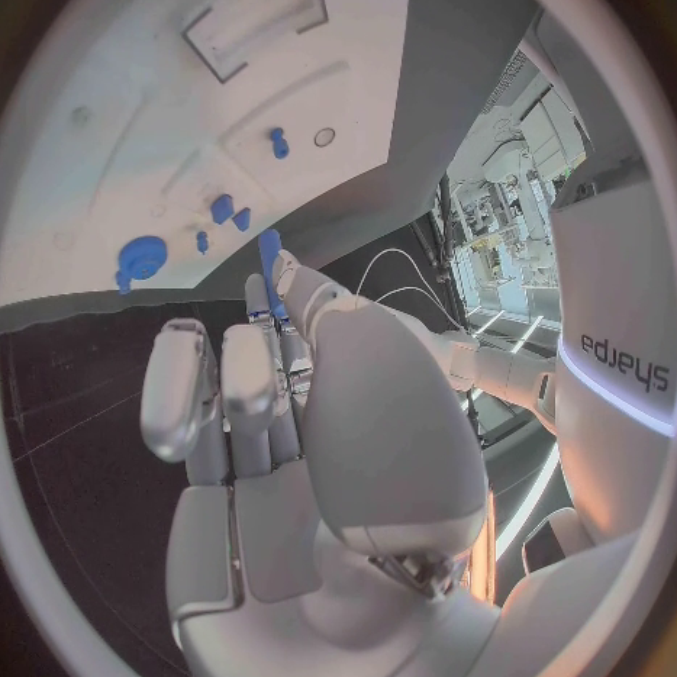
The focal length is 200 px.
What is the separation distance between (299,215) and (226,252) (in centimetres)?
13.5

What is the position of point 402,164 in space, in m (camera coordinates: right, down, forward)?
(0.106, -0.230, 0.264)

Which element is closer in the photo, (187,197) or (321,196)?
(187,197)

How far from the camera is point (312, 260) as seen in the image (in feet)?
1.895

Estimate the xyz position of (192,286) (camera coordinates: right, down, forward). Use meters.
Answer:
(-0.287, -0.082, 0.313)

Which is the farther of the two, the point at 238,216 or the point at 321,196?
the point at 321,196

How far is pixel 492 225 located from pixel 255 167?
4025mm

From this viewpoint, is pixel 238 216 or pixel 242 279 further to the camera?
pixel 242 279

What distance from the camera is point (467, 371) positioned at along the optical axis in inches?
15.51

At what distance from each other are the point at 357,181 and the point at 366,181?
0.021 meters

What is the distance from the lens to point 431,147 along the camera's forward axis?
23.6 centimetres

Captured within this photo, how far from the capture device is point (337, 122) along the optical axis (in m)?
0.147

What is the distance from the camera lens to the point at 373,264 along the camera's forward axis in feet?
2.296

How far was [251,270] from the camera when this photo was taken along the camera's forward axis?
0.418 m

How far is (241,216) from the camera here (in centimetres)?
20.1

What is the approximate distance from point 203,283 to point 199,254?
0.382ft

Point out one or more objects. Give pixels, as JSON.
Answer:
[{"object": "slim blue peg", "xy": [268, 252]}]

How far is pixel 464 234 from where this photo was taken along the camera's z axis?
8.418ft
